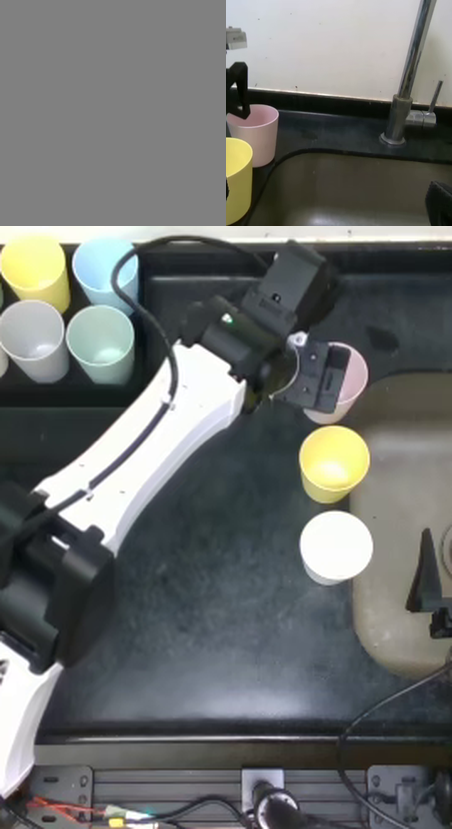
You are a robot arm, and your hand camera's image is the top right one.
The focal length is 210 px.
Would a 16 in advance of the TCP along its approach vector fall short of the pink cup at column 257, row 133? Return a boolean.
false

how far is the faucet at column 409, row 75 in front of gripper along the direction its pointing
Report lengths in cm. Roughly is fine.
29

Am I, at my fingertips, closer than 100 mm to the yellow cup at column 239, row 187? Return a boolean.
false

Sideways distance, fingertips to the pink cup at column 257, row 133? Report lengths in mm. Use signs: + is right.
-103

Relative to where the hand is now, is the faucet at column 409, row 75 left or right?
right

